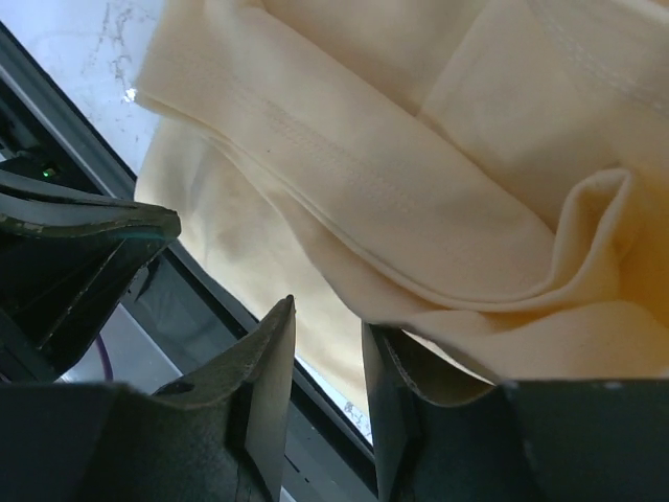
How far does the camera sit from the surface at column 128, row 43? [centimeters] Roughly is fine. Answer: 20 centimeters
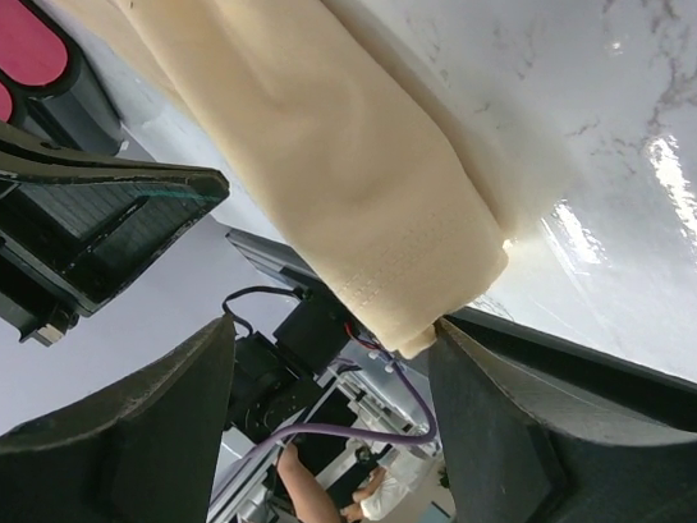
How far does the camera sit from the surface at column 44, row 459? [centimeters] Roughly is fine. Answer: 5 centimeters
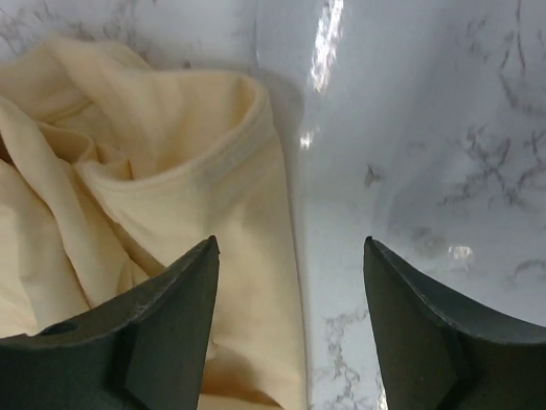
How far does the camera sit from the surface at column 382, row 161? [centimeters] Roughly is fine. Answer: 14 centimeters
